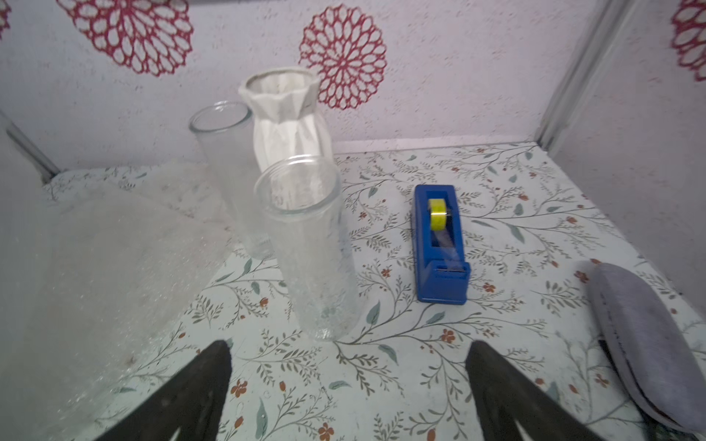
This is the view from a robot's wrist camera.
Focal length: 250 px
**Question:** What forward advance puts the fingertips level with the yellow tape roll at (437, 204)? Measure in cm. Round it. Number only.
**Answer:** 24

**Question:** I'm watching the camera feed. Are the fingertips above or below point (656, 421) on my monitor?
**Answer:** above

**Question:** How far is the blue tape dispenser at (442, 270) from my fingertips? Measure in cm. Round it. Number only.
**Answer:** 21

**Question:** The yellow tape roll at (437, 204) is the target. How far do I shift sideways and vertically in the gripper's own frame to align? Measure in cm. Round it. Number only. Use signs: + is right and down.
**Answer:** 11, 4

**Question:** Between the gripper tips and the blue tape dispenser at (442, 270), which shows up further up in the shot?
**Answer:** the blue tape dispenser at (442, 270)

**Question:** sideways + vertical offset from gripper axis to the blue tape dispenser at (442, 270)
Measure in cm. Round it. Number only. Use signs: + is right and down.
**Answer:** 10, 9

